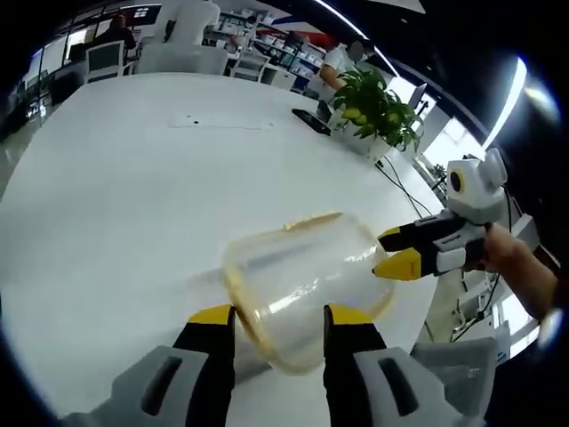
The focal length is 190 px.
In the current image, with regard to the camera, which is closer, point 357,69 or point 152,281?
point 152,281

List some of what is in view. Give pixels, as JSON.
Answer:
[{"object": "clear container", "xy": [302, 288]}]

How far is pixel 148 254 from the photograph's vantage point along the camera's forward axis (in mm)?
153

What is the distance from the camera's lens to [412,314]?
258 mm

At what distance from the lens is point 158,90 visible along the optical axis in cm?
37.5

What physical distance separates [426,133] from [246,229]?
5.662 metres

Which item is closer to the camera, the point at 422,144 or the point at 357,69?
the point at 357,69

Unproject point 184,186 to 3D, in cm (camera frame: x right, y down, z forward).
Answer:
(-12.8, -4.4, 22.3)

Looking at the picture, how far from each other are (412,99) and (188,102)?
87.57 inches

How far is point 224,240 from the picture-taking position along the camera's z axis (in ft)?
0.670

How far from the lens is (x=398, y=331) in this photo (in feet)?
0.731

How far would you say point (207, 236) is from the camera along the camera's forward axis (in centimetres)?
19.8

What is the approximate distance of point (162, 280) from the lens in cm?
14.6

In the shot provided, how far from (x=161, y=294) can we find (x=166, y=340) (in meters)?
0.044

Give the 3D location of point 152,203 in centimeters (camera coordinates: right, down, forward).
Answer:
(-15.5, -2.0, 18.8)

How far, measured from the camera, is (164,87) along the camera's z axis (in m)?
0.399

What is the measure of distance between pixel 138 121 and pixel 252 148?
25.6 cm

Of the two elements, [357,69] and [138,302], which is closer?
[138,302]
